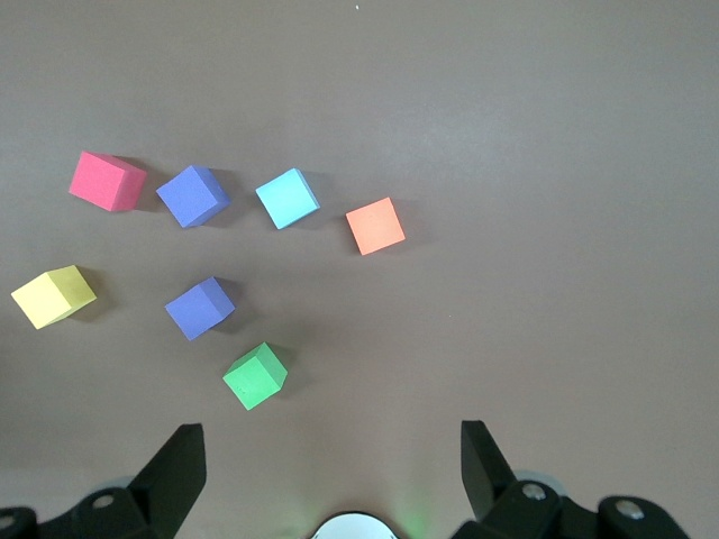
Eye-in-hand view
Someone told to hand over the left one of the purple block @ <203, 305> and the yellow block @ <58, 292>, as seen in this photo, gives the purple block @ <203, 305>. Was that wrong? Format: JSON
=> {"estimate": "yes"}
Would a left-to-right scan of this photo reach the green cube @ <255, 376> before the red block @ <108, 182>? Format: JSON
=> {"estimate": "no"}
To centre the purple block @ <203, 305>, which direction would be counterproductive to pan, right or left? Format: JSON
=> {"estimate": "right"}
